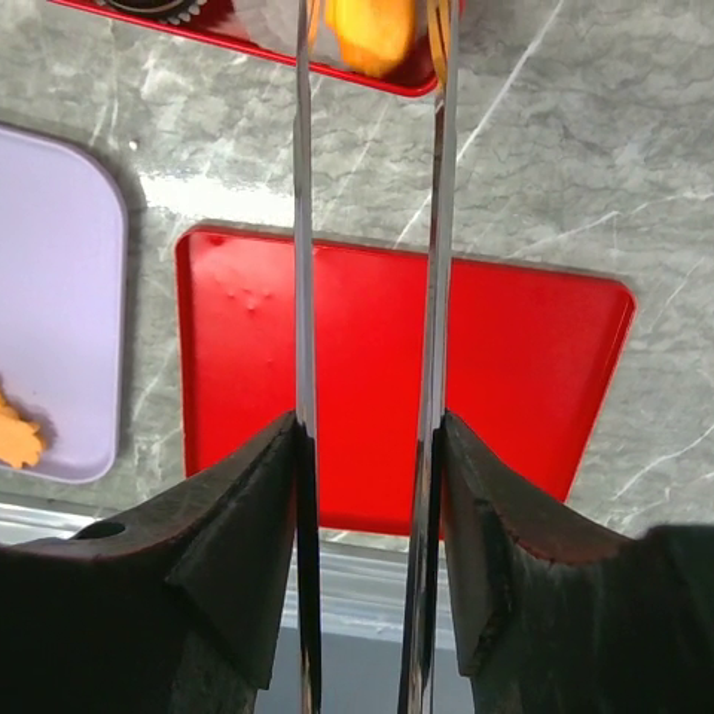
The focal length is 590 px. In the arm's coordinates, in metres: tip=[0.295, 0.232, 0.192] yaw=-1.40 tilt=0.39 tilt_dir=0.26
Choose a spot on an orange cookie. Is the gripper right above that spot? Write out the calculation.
Orange cookie: pixel (365, 31)
Where the gripper would land: (396, 229)
Gap right in the image ≈ -0.011 m
Gap up in the image ≈ 0.091 m
Image right, in the arm's axes = (cos(yaw), sin(yaw)) = (cos(-1.40), sin(-1.40)) = (0.170, -0.985)
Image up, in the arm's axes = (-sin(yaw), cos(yaw)) = (0.985, 0.170)
Move = gap right × image right + gap up × image up = -0.011 × (0.170, -0.985) + 0.091 × (0.985, 0.170) = (0.088, 0.026) m
Goal = tip + move = (0.295, 0.232) + (0.088, 0.026) = (0.383, 0.258) m
Distance to move = √(0.088² + 0.026²) = 0.092 m
Lined up (within 0.02 m)? 0.092 ≥ 0.02, so no
